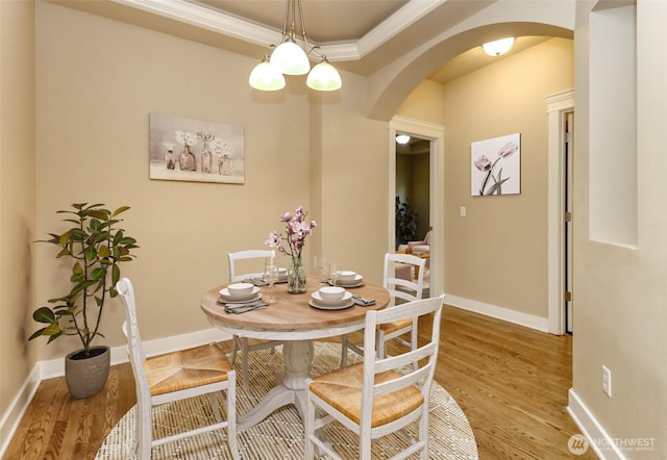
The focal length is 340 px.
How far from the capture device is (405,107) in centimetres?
416

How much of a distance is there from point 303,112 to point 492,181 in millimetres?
2270

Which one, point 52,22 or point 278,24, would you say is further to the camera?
point 278,24

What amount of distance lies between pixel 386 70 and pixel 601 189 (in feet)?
7.62

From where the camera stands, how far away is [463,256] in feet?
14.1

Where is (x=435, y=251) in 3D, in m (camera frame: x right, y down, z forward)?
(1.34, 0.28, 4.52)

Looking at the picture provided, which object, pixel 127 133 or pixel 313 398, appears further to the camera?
pixel 127 133

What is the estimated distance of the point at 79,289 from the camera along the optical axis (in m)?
2.19

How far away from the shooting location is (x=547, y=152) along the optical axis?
3416 millimetres

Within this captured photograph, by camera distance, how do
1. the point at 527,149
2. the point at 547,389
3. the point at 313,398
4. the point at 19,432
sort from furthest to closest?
the point at 527,149 > the point at 547,389 > the point at 19,432 > the point at 313,398

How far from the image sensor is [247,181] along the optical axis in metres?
3.30

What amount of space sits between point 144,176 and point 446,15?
2.67 meters

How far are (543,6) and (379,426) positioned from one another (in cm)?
256

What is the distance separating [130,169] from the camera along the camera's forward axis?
9.01 ft

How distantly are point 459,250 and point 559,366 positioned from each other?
190cm

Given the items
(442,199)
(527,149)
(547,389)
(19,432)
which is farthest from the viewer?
(442,199)

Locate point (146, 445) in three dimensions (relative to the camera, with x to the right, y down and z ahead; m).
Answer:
(-0.79, 0.92, 1.45)

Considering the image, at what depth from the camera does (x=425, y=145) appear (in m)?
8.70

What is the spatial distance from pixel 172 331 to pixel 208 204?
115 cm

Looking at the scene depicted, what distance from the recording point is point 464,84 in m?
4.23

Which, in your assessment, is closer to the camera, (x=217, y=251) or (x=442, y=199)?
(x=217, y=251)

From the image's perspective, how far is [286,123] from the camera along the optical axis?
3.53m

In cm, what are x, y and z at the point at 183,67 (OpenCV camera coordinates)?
(-129, -140, 295)
